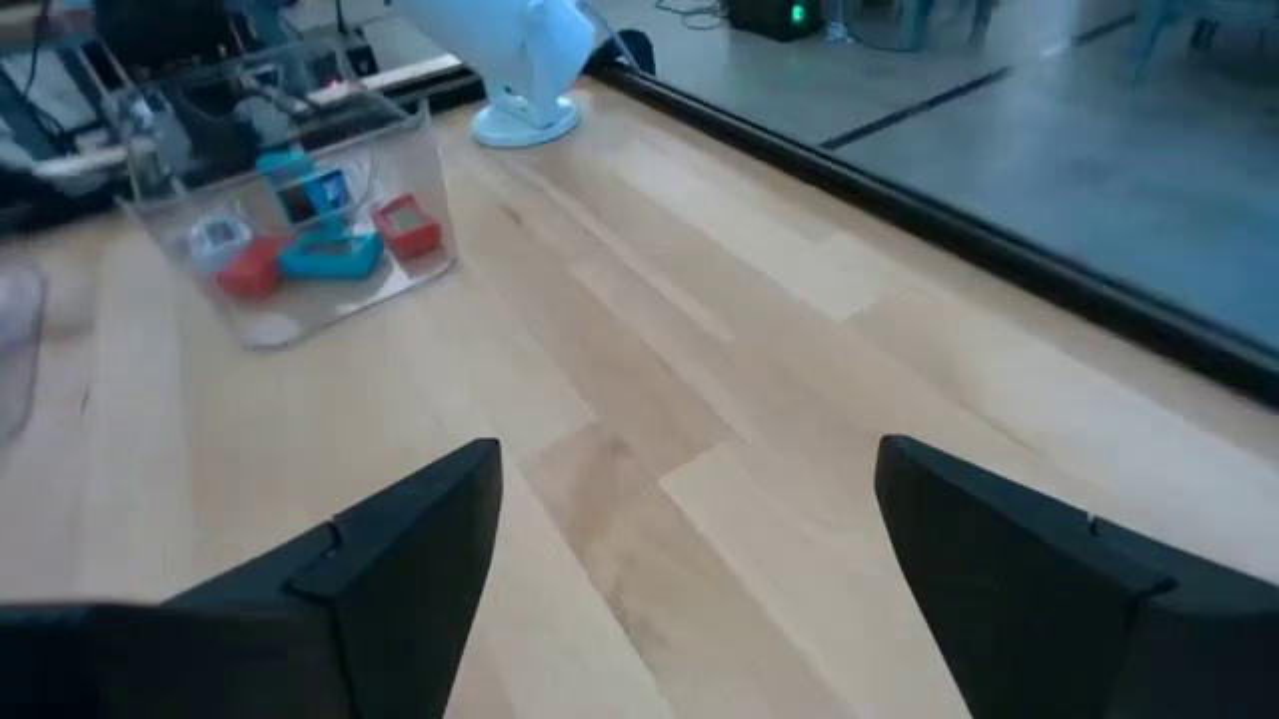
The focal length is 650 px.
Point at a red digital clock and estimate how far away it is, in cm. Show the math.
Position in the image: (410, 230)
Endpoints: (385, 239), (429, 217)
Size in the image = sqrt((429 - 385)^2 + (239 - 217)^2) = 49 px
True size ≈ 3.4 cm
Distance from the camera = focal length * true size / size in the image = 650 * 3.4 / 49 = 45.1 cm
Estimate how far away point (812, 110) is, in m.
2.667
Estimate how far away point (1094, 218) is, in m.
1.887
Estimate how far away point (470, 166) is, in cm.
56.4
